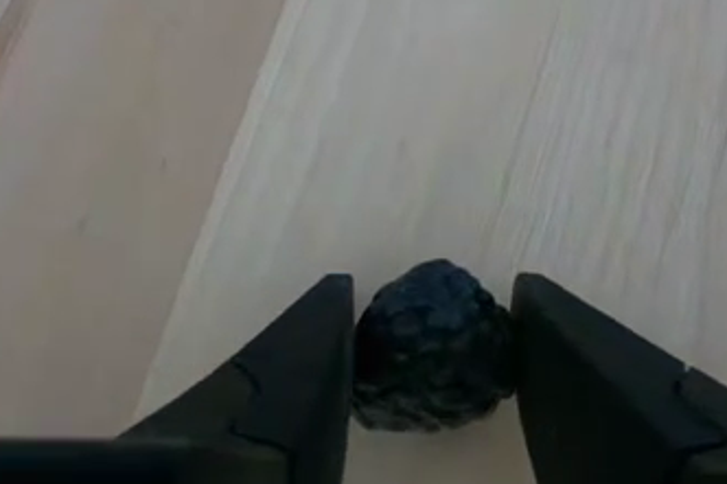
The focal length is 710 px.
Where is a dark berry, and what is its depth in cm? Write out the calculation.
Location: (432, 344)
Opposite edges: (433, 261), (433, 430)
Apparent span = 430 - 261 = 169 px
Actual span ≈ 2.4 cm
Distance = focal length * actual span / apparent span = 710 * 2.4 / 169 = 10.1 cm
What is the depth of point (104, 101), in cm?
12.8
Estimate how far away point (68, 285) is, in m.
0.120
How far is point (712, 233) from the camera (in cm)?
11.7
